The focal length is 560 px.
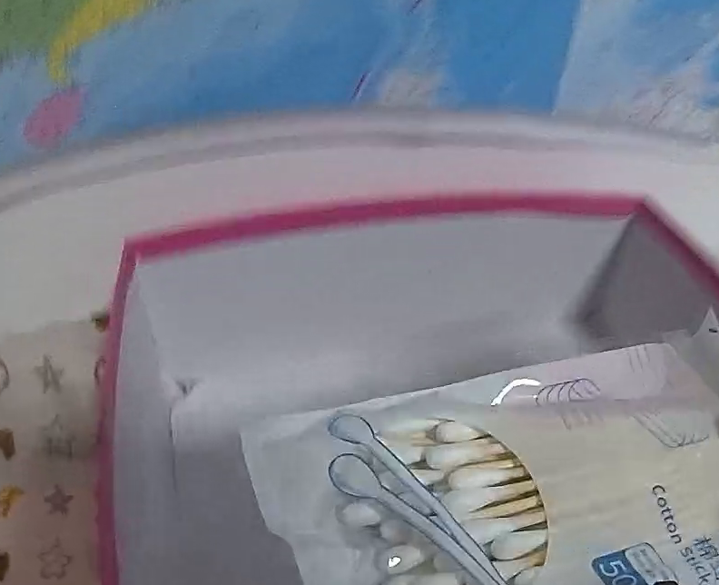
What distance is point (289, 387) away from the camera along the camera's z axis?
31.8 centimetres

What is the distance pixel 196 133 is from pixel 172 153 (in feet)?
0.055

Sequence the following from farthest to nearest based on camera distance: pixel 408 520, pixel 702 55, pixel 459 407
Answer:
pixel 702 55
pixel 459 407
pixel 408 520

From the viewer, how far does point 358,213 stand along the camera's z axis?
0.280m

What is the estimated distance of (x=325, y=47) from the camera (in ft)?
0.873

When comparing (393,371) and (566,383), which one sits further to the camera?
(393,371)

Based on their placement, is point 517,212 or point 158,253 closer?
point 158,253

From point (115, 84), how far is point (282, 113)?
9.0 centimetres

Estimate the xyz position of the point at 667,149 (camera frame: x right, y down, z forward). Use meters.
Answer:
(0.198, -0.110, 0.334)

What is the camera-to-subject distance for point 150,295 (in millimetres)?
275

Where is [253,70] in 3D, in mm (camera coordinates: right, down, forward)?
(-58, -113, 265)

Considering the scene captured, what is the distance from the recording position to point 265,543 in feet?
0.786

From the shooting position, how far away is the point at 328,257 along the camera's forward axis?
0.955ft

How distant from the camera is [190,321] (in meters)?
0.292

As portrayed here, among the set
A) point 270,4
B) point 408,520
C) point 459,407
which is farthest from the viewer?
point 270,4

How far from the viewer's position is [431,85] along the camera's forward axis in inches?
11.36

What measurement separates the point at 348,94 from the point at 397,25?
1.70 inches

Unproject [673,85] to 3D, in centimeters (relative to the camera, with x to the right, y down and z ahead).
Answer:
(18.6, -14.7, 30.5)

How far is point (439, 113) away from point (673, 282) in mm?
164

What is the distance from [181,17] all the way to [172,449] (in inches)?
8.51

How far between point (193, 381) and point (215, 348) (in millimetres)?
26

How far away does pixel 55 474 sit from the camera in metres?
0.279

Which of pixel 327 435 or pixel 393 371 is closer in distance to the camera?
pixel 327 435
